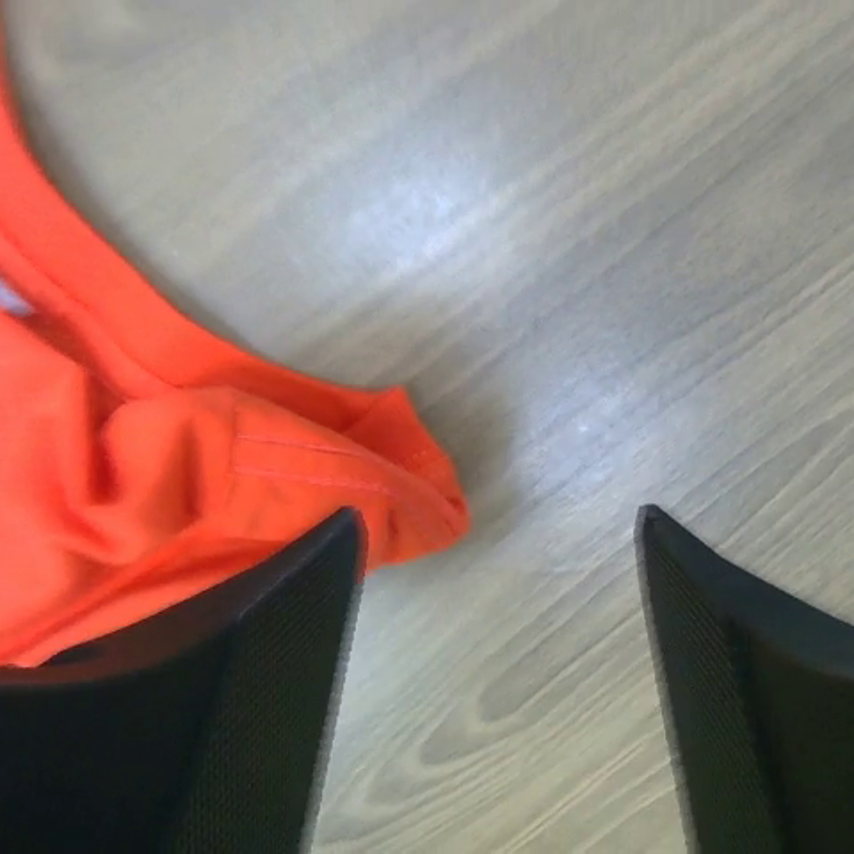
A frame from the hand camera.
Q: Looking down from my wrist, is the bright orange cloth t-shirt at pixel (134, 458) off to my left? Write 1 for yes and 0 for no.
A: 1
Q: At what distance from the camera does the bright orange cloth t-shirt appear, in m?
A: 0.177 meters
